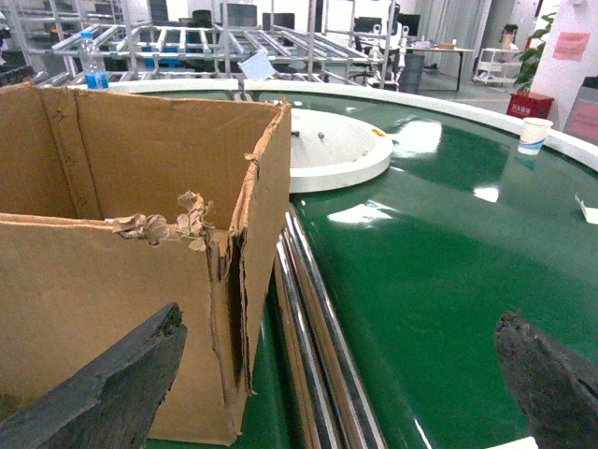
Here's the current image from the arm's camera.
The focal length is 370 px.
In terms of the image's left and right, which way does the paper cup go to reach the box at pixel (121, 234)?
Left.
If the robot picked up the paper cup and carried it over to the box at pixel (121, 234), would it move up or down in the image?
Down.
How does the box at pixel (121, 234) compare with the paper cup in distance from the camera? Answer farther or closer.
Closer.
